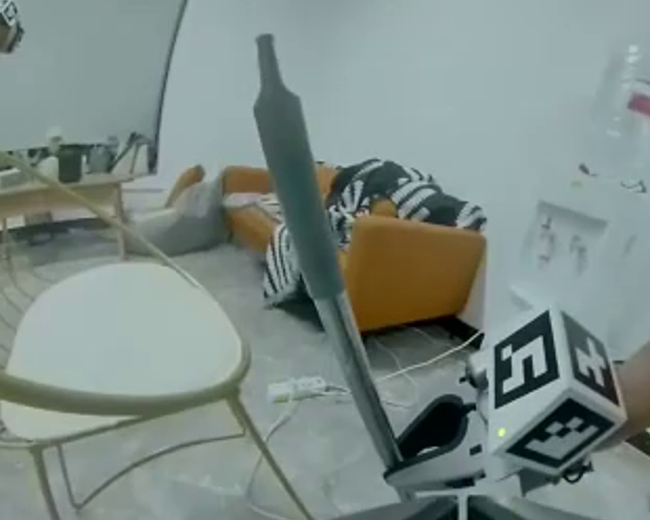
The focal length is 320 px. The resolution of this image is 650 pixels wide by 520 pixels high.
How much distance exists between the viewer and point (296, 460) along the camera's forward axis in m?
0.755

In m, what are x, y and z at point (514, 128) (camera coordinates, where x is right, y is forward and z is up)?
(0.771, 1.225, 0.626)

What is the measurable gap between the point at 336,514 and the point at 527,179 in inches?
54.72

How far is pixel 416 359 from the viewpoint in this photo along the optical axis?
126.4 cm

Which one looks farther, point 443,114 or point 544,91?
point 443,114

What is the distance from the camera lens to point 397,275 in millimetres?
1151

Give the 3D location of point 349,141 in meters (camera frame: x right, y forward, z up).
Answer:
(0.133, 2.251, 0.814)

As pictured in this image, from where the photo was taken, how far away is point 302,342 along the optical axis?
51.82 inches

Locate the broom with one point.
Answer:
(317,263)

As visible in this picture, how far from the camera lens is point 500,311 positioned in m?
0.943

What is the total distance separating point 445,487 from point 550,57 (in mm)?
1617

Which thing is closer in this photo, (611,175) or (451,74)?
(611,175)

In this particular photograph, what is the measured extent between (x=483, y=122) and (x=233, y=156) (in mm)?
2134

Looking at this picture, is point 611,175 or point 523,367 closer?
point 523,367

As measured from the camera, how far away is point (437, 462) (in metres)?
0.195

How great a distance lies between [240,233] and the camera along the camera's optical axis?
6.933ft

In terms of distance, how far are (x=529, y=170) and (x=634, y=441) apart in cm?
125.3

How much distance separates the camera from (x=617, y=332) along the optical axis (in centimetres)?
79.3
